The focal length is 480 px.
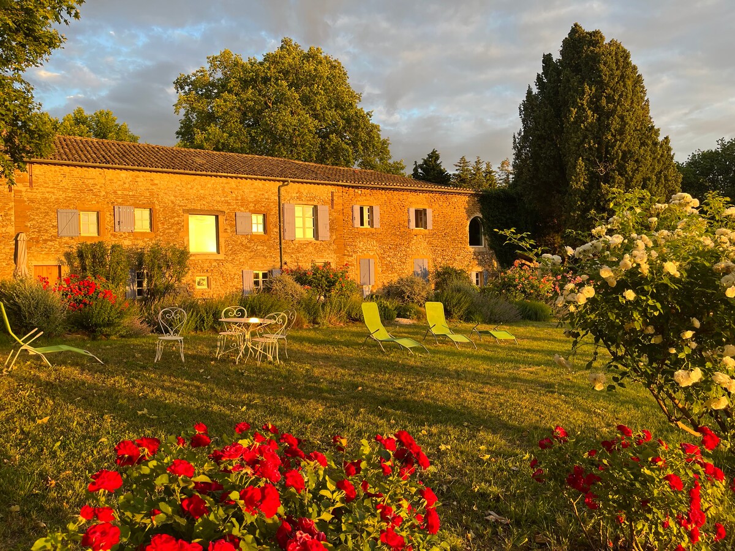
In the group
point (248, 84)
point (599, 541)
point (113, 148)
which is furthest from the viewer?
point (248, 84)

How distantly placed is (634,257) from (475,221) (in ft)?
66.3

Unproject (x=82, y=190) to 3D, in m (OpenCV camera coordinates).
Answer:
(-8.21, -2.46, 13.80)

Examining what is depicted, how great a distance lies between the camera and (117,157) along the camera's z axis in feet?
48.6

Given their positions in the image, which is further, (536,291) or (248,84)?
(248,84)

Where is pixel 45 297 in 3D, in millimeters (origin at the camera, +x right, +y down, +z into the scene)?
(-6912, 480, 10297)

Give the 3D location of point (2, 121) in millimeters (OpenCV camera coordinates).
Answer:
(-5706, -2406, 7488)

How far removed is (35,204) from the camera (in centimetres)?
1318

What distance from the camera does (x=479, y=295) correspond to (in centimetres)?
1581

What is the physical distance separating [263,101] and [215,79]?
3.35 m

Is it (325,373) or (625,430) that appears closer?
(625,430)

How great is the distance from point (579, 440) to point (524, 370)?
4.02 meters

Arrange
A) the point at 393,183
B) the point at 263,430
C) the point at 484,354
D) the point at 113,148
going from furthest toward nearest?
the point at 393,183, the point at 113,148, the point at 484,354, the point at 263,430

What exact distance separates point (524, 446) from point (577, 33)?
21075 mm

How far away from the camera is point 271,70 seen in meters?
26.8

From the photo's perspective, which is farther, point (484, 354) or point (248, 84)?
point (248, 84)

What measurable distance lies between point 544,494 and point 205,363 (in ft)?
19.0

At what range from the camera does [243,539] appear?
1519mm

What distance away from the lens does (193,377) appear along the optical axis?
22.0 ft

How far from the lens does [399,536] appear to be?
1602mm

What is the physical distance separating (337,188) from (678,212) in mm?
15449

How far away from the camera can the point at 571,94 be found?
65.1 ft

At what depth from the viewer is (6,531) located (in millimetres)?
2748
